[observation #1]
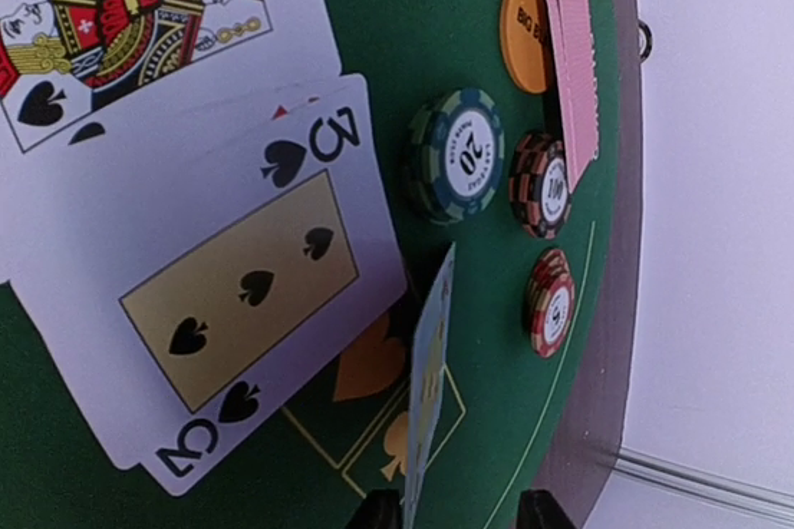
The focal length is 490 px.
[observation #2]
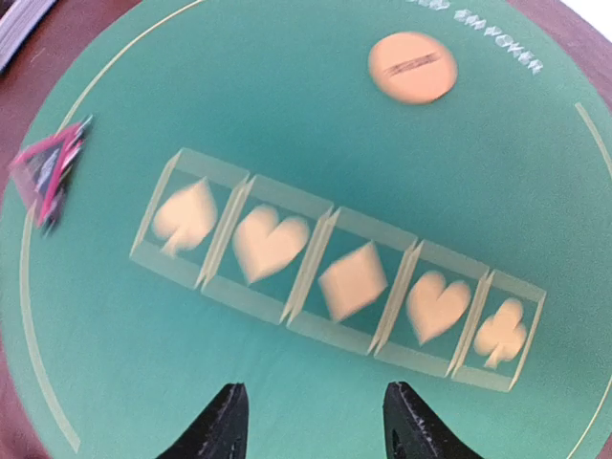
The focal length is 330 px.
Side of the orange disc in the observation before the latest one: right.
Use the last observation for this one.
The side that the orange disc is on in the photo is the right.
